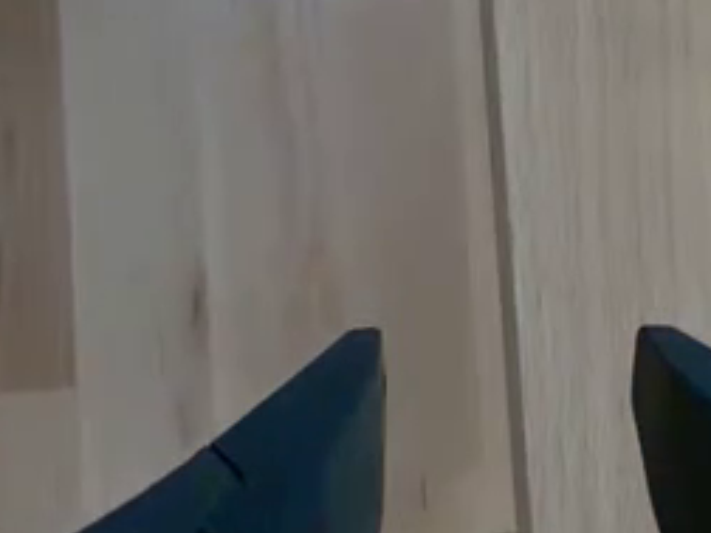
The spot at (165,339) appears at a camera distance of 0.312 metres.
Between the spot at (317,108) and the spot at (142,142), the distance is 0.059 metres.
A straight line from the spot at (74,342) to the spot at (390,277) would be 0.106 metres long.
